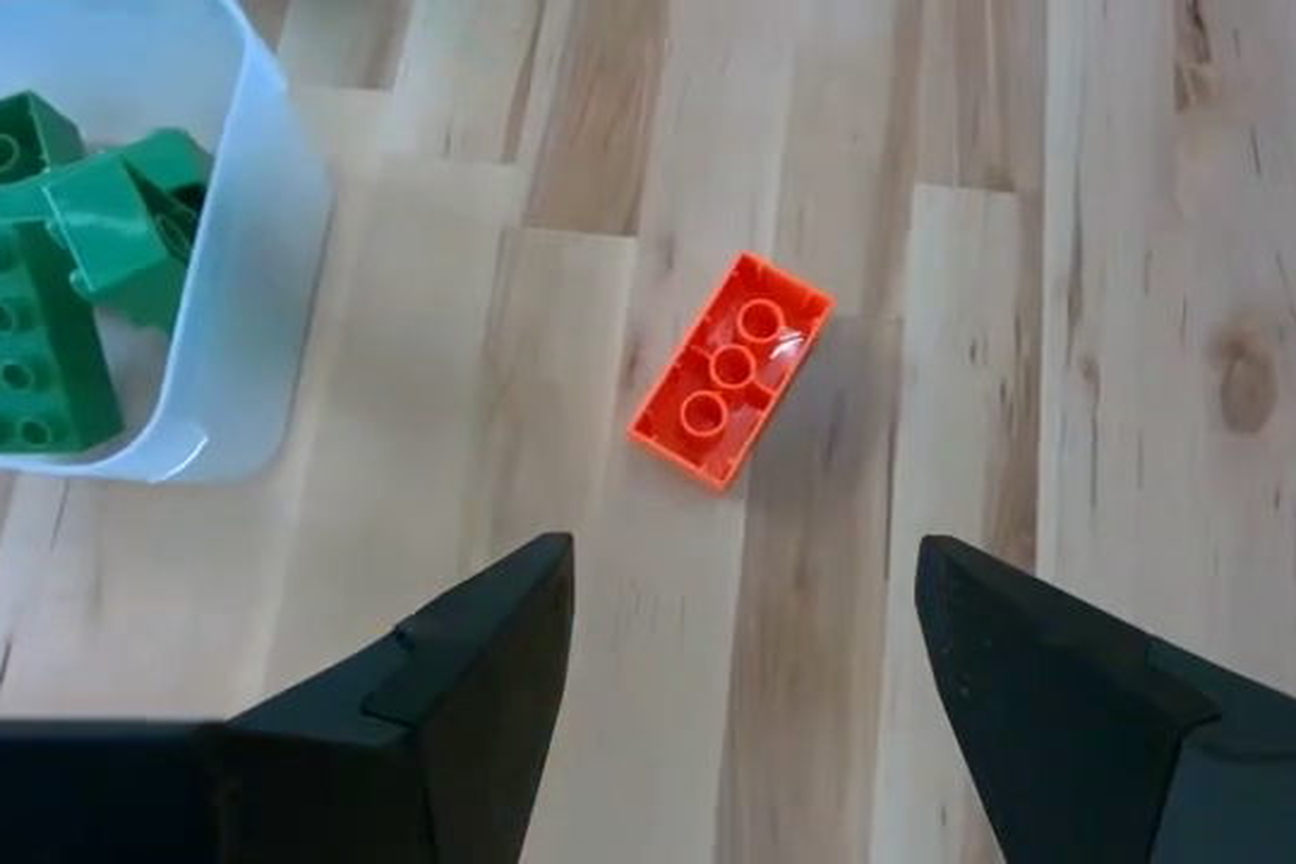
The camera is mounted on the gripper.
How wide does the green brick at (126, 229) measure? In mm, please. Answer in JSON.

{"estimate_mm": 32}

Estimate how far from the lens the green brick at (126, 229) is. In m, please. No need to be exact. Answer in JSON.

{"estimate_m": 0.18}

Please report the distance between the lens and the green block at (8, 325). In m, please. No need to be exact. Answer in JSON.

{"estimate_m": 0.20}

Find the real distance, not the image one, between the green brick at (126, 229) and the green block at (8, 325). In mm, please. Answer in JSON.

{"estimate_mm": 56}

